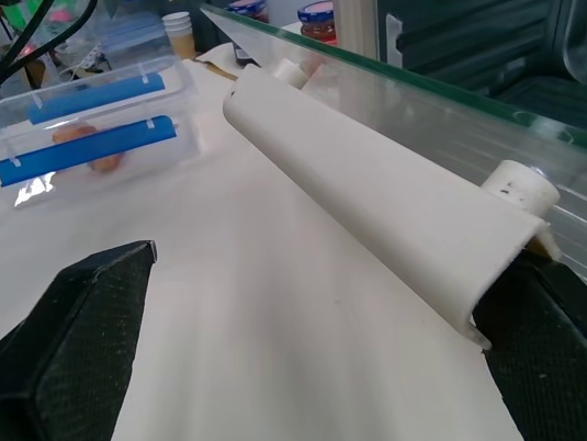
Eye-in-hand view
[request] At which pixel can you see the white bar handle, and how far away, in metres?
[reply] 370,207, 0.093 m
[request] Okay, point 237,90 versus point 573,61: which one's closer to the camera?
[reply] Point 237,90
